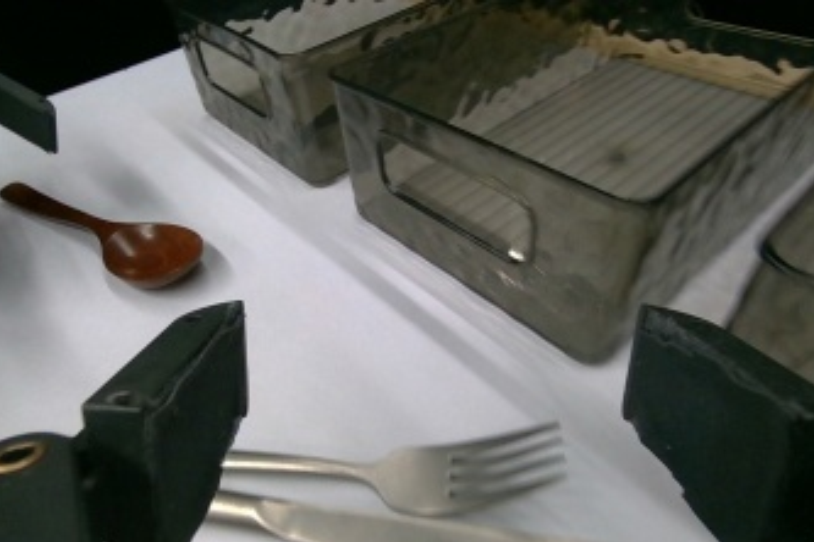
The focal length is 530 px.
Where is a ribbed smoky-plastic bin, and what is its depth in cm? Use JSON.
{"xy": [580, 135], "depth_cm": 31.2}
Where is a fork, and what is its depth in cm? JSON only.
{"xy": [431, 482], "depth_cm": 17.4}
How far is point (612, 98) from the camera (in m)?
0.338
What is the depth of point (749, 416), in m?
0.068
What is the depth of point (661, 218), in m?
0.154
